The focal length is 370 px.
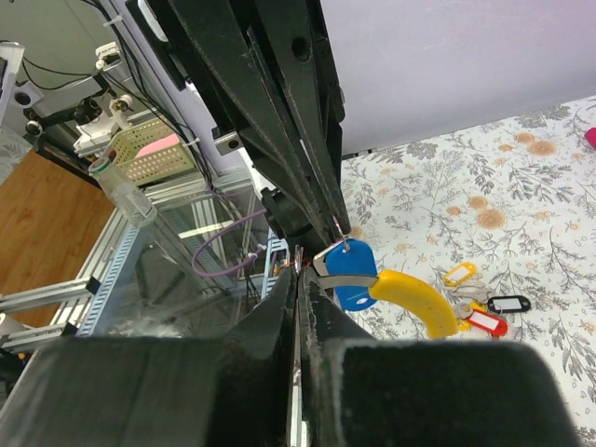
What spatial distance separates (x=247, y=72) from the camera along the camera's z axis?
5.90 inches

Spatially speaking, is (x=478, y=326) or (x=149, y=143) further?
(x=149, y=143)

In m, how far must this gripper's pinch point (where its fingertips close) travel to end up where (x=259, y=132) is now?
0.062

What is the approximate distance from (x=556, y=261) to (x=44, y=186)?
233.3 centimetres

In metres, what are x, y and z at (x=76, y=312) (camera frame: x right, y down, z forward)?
(-0.443, 0.167, 0.712)

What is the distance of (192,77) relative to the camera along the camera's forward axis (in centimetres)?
17.4

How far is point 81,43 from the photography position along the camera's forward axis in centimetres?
210.4

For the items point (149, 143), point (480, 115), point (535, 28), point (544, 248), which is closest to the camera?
point (544, 248)

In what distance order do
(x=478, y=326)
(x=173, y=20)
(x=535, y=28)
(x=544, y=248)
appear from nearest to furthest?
(x=173, y=20), (x=478, y=326), (x=544, y=248), (x=535, y=28)

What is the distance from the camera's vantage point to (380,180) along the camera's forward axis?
2.250 ft

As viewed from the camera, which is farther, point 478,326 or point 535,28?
point 535,28

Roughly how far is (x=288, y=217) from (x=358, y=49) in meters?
0.381

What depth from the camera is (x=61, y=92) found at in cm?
69.4

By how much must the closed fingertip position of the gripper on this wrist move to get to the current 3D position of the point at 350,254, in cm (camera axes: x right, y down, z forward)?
(2.2, -0.7, 0.8)

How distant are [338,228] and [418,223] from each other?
458 millimetres

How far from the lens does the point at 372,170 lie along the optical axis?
2.339 ft

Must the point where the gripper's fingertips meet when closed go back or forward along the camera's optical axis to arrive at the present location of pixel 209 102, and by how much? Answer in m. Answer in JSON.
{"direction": "forward", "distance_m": 0.042}

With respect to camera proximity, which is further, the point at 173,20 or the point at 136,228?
the point at 136,228

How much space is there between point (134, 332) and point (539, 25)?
0.893 m

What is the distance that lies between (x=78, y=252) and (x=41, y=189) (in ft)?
1.306

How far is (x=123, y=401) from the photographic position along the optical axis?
1.21 inches

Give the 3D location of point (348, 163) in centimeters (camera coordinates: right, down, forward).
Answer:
(9.8, -13.3, 75.6)

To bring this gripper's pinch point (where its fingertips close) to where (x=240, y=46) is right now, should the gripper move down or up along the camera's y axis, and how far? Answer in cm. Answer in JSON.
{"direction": "up", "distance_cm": 9.2}

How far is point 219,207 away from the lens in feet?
2.653

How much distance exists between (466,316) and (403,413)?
47.2cm

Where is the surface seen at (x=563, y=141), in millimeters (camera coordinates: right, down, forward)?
(438, -145, 602)

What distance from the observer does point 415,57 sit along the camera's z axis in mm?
683
